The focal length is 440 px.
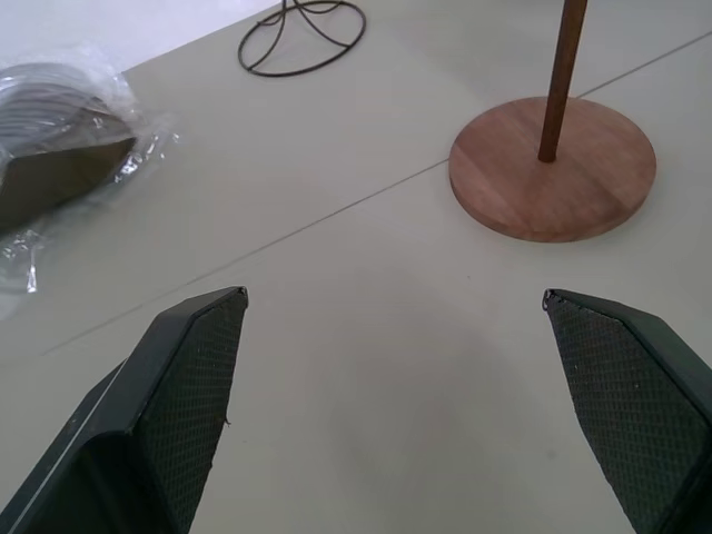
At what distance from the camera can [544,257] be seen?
294 mm

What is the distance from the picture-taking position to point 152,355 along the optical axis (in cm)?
6.6

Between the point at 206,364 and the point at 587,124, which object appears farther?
the point at 587,124

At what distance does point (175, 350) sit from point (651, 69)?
447 millimetres

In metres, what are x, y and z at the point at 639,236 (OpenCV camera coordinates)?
(0.186, -0.023, 0.287)

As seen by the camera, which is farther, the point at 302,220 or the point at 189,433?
the point at 302,220

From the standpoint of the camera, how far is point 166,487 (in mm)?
63

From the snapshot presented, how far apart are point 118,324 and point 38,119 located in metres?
0.238

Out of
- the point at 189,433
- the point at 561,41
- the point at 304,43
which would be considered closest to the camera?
the point at 189,433

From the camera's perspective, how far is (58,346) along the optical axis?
343 mm

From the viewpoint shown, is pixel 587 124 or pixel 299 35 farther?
pixel 299 35

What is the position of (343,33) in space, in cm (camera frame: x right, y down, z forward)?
(-1.5, -27.8, 51.3)

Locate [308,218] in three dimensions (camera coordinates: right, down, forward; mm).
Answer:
(-38, -42, 356)

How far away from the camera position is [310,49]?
0.509 m

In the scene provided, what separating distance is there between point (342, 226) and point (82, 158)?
26.5 centimetres

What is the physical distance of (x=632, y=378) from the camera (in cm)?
7.2

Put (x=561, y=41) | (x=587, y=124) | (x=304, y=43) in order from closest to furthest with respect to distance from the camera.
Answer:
(x=561, y=41) → (x=587, y=124) → (x=304, y=43)

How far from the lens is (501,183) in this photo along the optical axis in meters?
0.323

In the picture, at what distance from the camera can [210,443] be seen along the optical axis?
7.7 centimetres

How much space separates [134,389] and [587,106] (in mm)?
386

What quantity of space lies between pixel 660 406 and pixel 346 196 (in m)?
0.311

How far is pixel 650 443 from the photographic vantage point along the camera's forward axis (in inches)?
2.65
